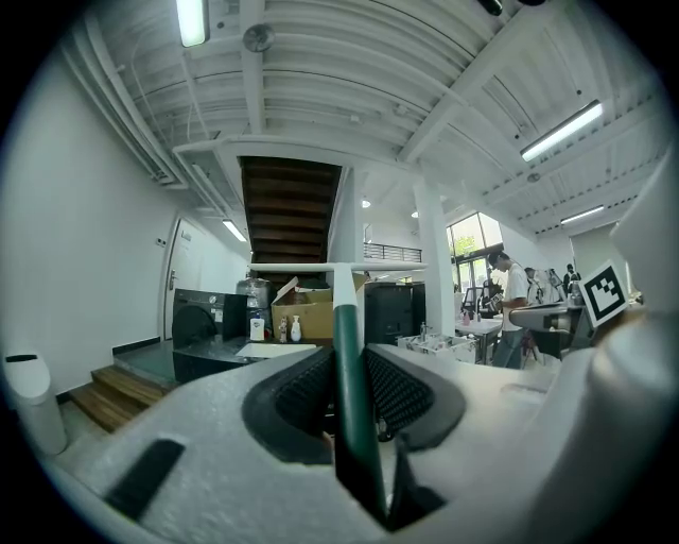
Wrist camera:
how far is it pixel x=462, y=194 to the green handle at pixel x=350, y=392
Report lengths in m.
2.83m
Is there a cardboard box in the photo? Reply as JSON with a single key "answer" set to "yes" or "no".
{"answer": "yes"}
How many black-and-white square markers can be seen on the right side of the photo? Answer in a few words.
Just one marker
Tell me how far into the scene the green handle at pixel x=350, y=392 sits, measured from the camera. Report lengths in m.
0.08m
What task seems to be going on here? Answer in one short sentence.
The gripper is holding a tool with a green and white handle.
